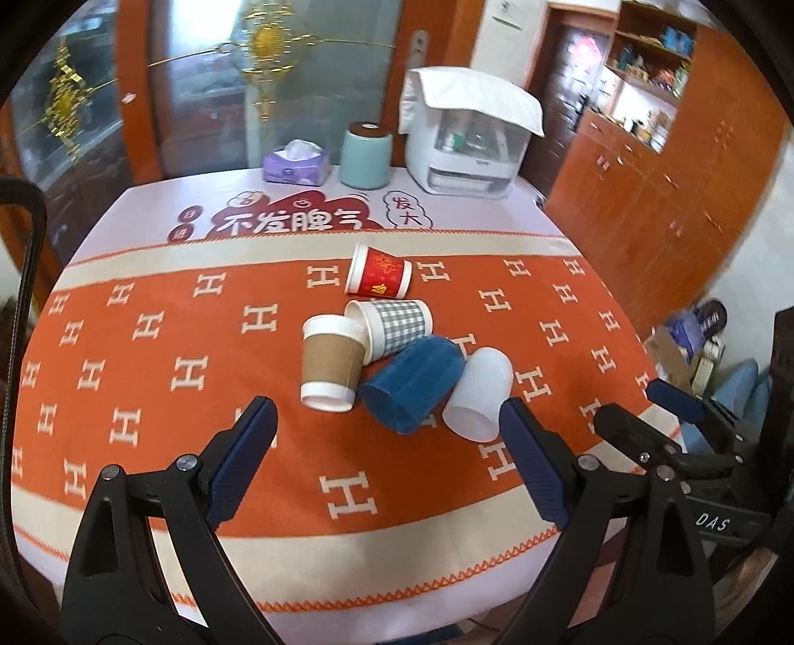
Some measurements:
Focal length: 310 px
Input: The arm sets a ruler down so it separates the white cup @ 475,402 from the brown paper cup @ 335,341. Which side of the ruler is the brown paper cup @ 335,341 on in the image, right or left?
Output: Left.
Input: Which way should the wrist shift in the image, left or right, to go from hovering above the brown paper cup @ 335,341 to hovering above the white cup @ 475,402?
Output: Right.
